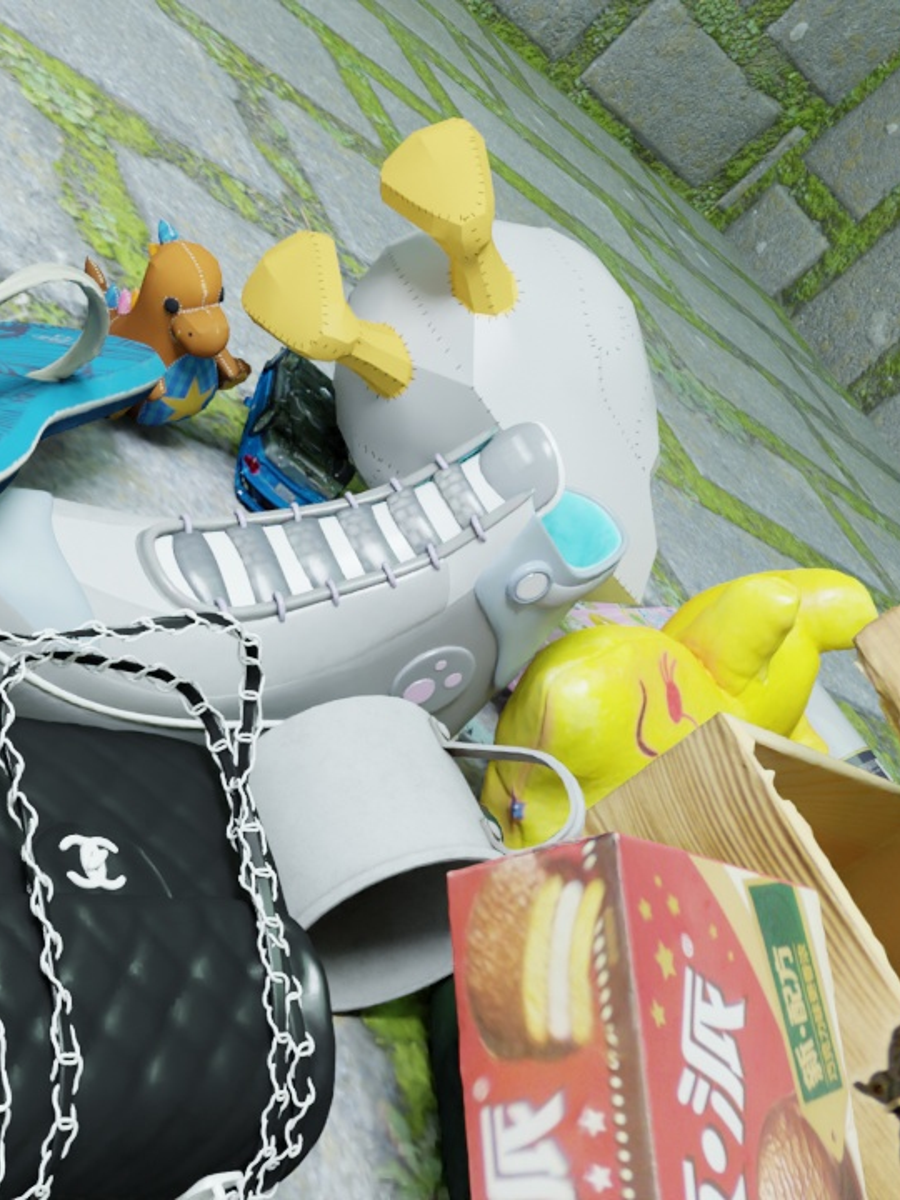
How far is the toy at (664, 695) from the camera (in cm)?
64.8
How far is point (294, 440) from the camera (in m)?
0.71
